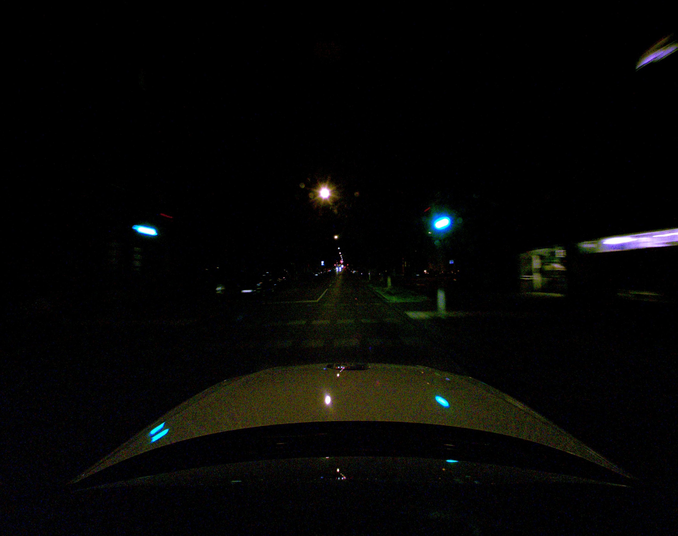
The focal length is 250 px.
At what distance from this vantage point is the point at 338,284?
24.8 meters

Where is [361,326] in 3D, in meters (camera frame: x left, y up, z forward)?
(-0.46, -1.53, 6.54)

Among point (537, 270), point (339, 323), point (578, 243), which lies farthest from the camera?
point (537, 270)

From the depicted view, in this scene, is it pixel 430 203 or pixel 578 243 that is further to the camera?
pixel 578 243

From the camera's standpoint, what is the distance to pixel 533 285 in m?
13.7

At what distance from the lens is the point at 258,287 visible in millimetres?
14494

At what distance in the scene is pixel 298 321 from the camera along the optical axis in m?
7.37

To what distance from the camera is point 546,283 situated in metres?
13.1

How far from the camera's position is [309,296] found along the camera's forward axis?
1419cm

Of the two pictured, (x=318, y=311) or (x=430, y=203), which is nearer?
(x=430, y=203)

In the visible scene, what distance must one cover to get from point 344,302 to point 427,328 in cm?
550

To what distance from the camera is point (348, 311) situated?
29.2ft

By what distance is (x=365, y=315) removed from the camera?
26.5 ft

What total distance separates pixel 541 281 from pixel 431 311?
414 inches

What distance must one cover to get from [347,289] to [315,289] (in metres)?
2.86

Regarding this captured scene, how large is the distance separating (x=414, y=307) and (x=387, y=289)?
7.39m

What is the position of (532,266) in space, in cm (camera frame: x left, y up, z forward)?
(-1024, -1, 1375)

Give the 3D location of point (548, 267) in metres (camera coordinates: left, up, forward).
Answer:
(-11.87, -0.07, 14.70)

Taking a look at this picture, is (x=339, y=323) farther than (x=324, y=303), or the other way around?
(x=324, y=303)

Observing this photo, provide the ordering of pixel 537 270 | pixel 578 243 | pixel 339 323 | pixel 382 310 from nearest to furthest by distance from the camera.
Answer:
pixel 339 323
pixel 382 310
pixel 578 243
pixel 537 270

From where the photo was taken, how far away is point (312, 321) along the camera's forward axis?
24.1 ft

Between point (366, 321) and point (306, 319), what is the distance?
1.84 meters

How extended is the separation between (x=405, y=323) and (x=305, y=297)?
799 cm
